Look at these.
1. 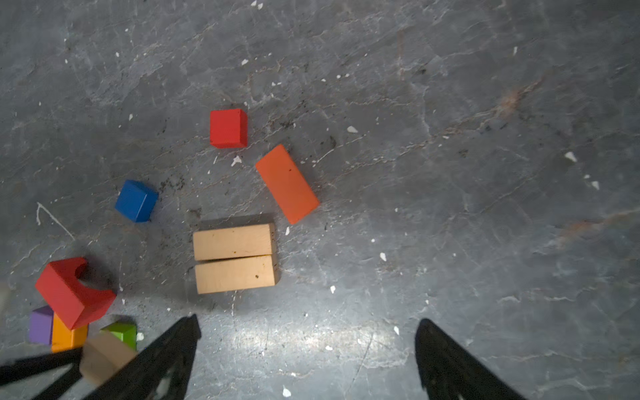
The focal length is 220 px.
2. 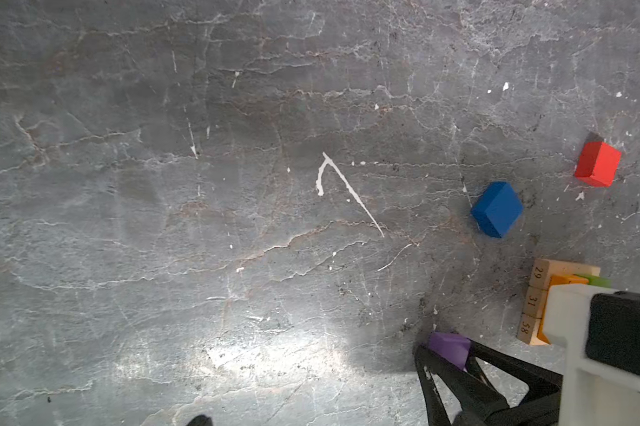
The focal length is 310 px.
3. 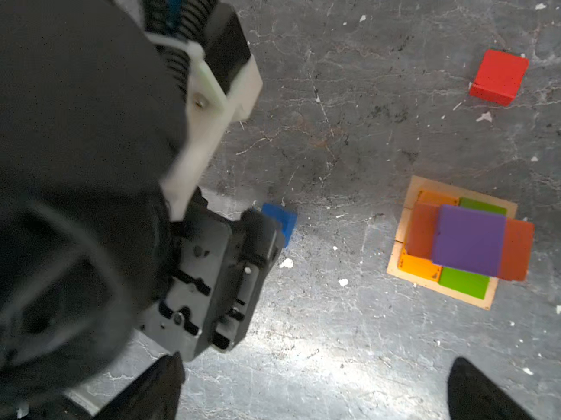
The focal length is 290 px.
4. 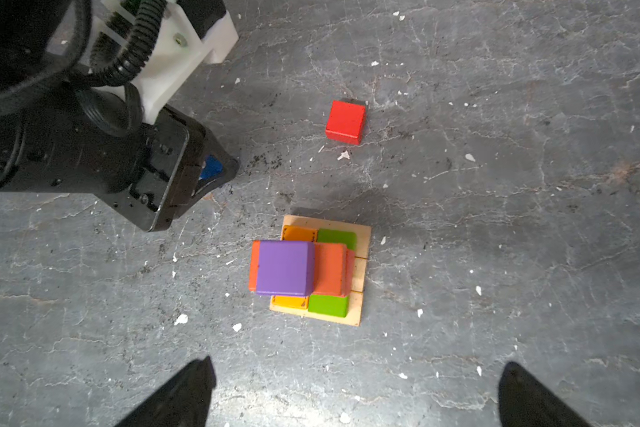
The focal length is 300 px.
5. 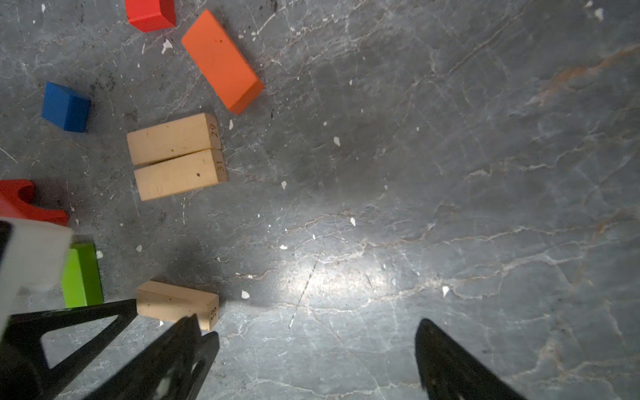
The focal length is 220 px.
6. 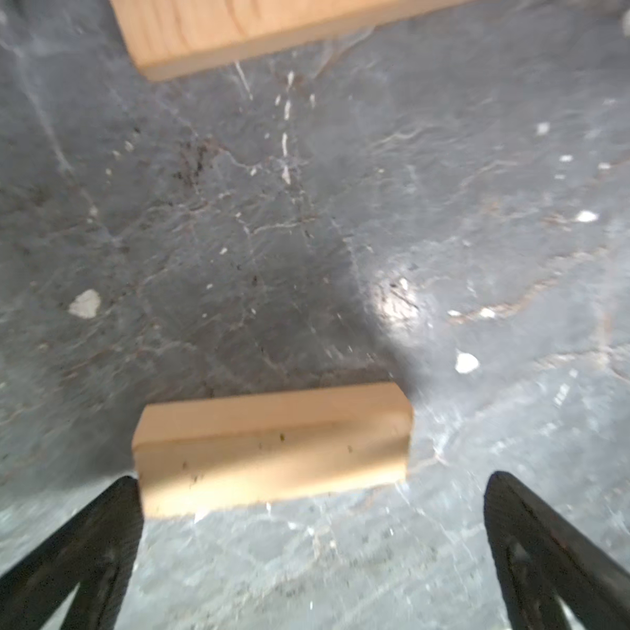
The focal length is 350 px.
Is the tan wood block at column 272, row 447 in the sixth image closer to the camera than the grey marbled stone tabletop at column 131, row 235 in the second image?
Yes.
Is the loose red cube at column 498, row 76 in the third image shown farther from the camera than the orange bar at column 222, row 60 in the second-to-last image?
Yes.
